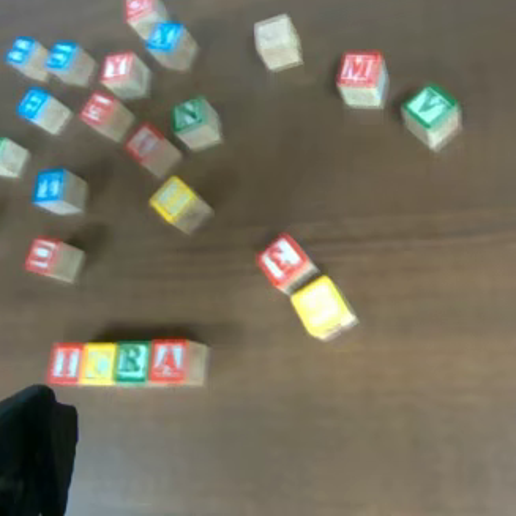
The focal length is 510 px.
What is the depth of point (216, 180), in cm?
44.9
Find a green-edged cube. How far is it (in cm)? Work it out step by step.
Pixel: (433, 115)
Endpoints: (414, 96), (452, 134)
Size in pixels = √((452 - 414)² + (134 - 96)²) = 54 px
Physical size ≈ 4.1 cm
Depth = focal length · physical size / size in pixels = 510 · 4.1 / 54 = 38.7 cm
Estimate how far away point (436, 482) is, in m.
0.324
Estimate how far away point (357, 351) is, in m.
0.365
